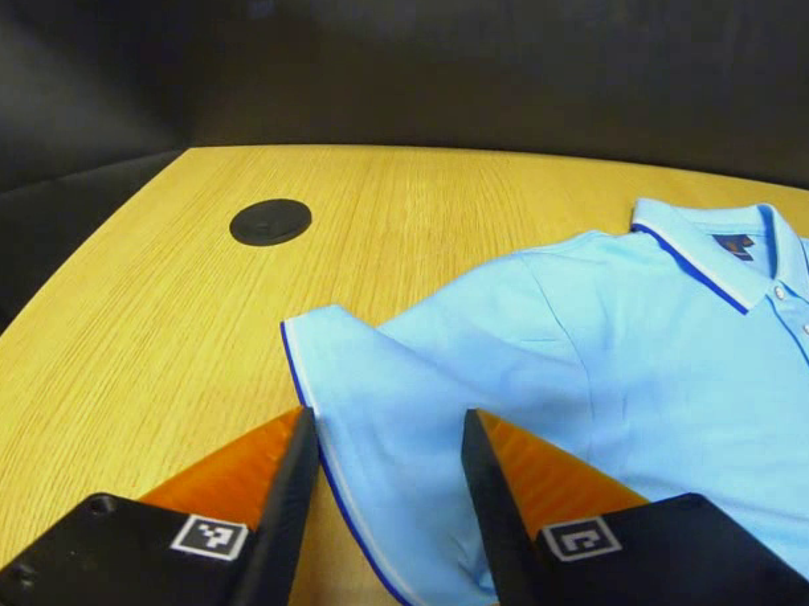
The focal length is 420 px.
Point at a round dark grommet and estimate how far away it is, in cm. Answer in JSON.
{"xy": [270, 221], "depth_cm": 27.0}
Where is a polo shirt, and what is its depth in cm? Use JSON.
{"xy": [673, 389], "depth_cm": 15.6}
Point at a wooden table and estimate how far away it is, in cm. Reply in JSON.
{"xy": [143, 323], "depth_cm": 19.1}
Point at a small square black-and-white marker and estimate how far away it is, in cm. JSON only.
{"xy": [209, 536], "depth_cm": 6.1}
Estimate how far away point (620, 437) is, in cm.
13.8
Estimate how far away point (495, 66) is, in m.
0.297
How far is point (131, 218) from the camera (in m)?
0.274
